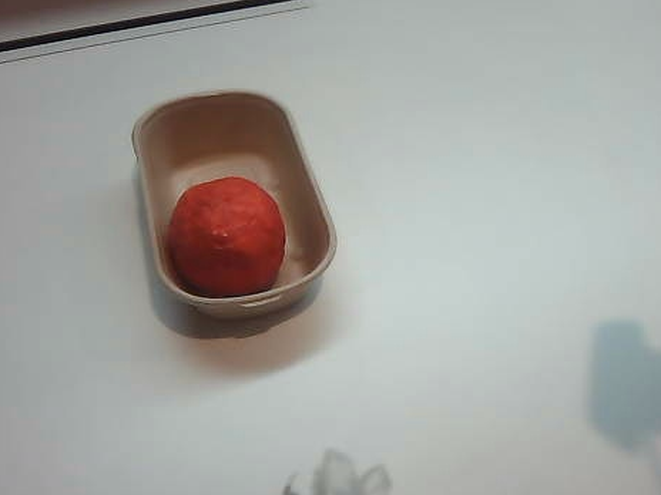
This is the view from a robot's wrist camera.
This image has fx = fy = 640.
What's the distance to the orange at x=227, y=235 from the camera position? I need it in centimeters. 39.2 cm.
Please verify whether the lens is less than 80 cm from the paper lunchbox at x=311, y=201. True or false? True.
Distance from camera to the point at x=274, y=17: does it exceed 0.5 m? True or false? True.
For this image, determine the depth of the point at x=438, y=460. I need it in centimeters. 38.0 cm.
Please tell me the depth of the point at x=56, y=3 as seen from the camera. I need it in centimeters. 64.0 cm.
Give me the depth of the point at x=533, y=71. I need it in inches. 23.9 in.
